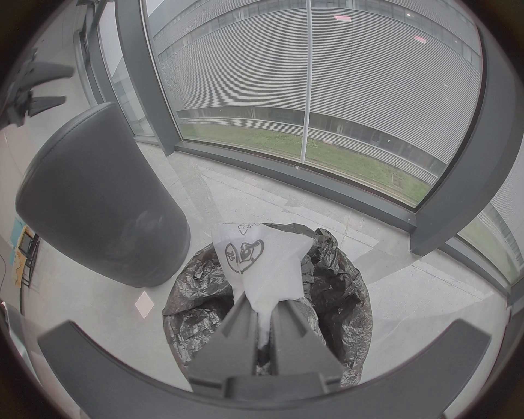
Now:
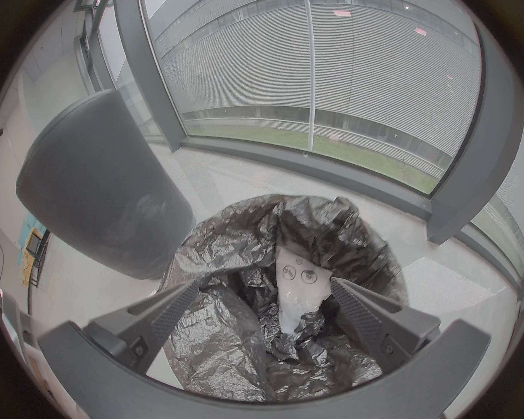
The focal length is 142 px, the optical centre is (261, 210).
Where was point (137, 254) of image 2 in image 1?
[136, 266]
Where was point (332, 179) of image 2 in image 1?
[322, 192]
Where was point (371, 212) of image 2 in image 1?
[357, 225]
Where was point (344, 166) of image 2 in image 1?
[333, 179]
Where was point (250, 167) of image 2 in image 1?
[243, 176]
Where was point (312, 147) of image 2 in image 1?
[304, 157]
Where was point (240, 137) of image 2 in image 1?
[235, 145]
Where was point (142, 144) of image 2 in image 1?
[139, 159]
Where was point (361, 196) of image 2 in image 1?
[348, 208]
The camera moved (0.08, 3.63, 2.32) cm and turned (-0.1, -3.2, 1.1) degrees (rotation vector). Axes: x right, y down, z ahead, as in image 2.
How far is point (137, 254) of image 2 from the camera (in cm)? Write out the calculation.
In image 1: (136, 266)
Lens distortion: too large to triangulate
Estimated depth ≈ 24.2 cm
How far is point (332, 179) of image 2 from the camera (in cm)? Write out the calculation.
In image 1: (322, 192)
Lens distortion: too large to triangulate
Estimated depth ≈ 47.2 cm
